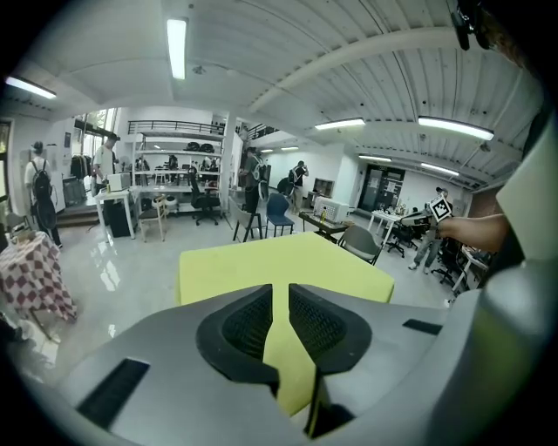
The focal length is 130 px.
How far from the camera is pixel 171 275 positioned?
4.844ft

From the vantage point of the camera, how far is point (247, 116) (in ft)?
12.592

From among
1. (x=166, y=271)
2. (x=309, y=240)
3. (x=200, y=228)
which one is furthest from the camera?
(x=200, y=228)

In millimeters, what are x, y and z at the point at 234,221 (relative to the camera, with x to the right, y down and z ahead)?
(-1274, 42, 3586)

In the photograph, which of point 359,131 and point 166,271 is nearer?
point 166,271

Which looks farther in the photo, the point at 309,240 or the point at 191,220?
the point at 191,220

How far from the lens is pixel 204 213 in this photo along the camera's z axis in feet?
11.298

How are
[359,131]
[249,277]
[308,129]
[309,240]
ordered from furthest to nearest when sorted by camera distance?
[308,129], [359,131], [309,240], [249,277]

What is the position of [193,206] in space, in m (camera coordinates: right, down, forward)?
(-2.184, -0.354, 2.959)

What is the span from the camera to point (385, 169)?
20.560 ft

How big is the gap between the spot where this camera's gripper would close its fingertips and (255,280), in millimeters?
476

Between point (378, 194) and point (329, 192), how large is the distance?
11.200 feet

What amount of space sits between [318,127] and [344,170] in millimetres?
3307

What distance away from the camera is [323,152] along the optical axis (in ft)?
20.709

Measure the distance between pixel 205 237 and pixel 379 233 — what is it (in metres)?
5.955

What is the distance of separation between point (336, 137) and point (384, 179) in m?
3.998

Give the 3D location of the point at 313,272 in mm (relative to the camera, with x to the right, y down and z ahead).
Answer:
(164, 261, 630)

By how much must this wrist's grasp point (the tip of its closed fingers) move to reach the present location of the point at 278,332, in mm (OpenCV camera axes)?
(-15, 282, 217)

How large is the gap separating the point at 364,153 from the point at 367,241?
22.150ft

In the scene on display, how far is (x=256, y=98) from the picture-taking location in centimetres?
313.7

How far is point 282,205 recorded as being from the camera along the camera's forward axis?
2.952m

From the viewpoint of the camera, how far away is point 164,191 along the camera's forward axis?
2912 millimetres

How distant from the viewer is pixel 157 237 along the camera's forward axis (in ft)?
7.086

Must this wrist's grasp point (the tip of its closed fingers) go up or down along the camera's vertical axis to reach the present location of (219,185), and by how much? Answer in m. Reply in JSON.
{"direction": "up", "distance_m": 1.201}

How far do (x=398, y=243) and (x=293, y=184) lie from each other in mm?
4364

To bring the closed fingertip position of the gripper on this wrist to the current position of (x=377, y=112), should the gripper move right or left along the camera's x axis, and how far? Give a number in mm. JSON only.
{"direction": "right", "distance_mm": 2547}
